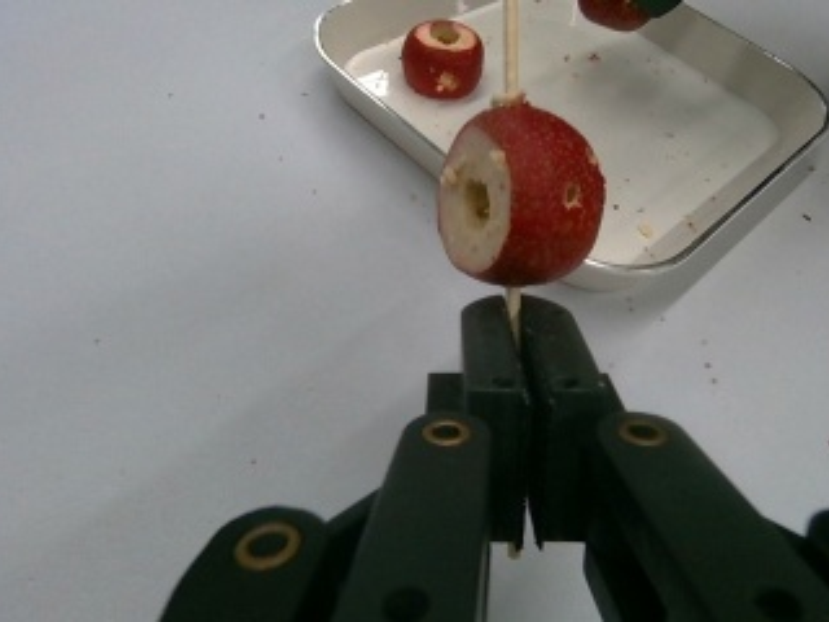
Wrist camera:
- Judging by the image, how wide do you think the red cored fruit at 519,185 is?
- 1.1 inches.
